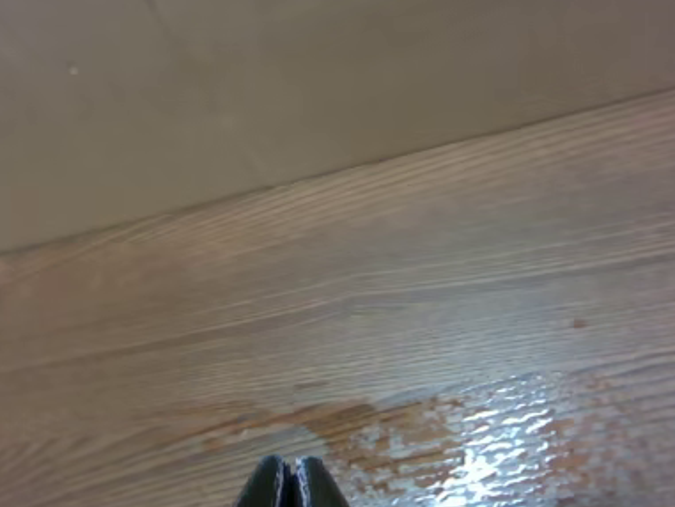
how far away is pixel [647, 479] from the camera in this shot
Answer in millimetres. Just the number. 459
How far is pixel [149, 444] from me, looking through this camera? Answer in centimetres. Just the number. 57.1
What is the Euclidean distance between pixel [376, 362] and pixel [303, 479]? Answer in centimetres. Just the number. 47.8
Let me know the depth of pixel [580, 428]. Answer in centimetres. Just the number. 48.7
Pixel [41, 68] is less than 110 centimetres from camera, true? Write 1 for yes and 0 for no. 1
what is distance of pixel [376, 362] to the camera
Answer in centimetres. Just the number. 55.2
